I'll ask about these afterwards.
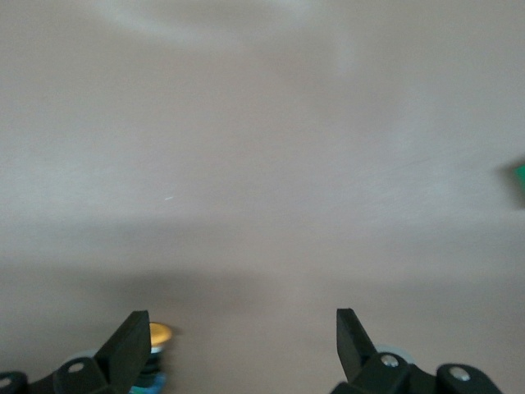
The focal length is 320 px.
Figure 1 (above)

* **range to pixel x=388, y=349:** 13.2 inches.
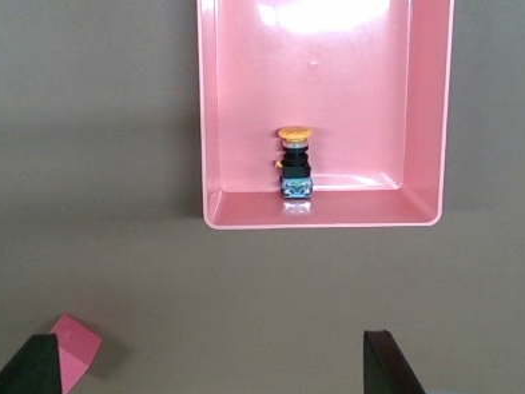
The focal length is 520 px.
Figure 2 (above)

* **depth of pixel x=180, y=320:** 26.5 inches.
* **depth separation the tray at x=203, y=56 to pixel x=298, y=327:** 7.2 inches.
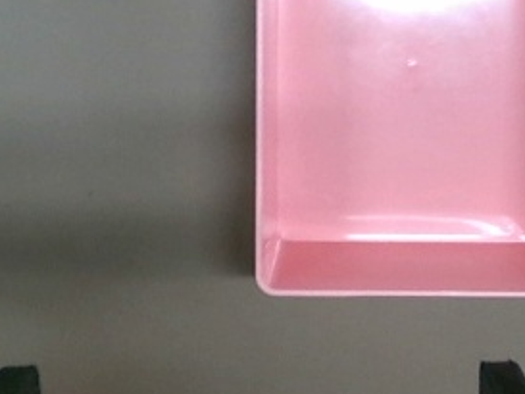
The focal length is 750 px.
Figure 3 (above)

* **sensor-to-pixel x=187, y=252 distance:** 25.6 inches.
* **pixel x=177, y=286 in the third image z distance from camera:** 25.9 inches.
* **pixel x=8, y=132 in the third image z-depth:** 25.0 inches.
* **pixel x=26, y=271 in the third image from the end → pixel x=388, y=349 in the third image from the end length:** 16.0 inches.
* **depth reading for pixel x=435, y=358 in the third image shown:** 25.9 inches.
